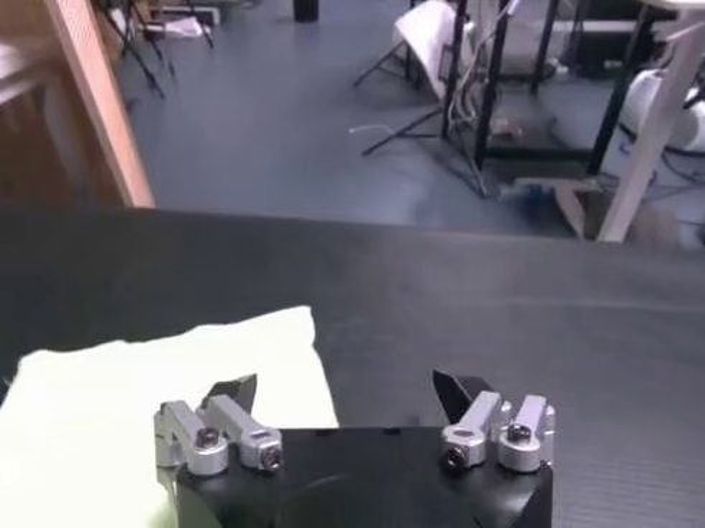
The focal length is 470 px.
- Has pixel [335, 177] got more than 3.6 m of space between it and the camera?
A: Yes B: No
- B
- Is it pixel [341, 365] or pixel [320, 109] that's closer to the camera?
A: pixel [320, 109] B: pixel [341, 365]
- B
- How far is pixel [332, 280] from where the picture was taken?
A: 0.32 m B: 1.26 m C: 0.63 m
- A
